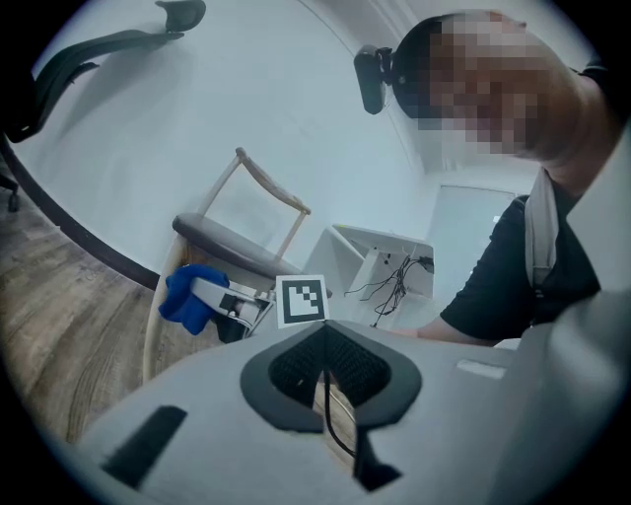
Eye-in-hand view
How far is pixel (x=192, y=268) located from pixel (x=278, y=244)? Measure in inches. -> Somewhere around 24.5 in.
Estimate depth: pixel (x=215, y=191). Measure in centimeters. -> It's 40.3 cm away.
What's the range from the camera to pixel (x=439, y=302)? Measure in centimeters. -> Estimated at 124.2 cm.
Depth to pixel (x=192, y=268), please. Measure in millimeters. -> Depth: 170 mm.
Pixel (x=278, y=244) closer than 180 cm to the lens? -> yes
